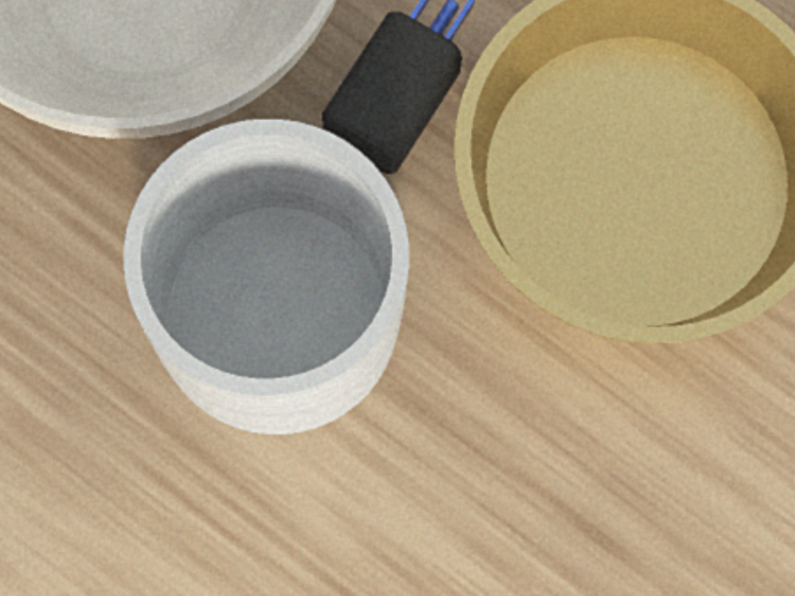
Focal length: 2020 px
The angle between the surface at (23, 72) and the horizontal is 51°.
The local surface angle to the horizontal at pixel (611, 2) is 78°.
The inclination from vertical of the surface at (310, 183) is 1°.
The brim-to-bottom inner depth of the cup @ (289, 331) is 7.1 centimetres.
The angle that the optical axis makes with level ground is 77°.
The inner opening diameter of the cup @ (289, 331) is 6.9 centimetres.
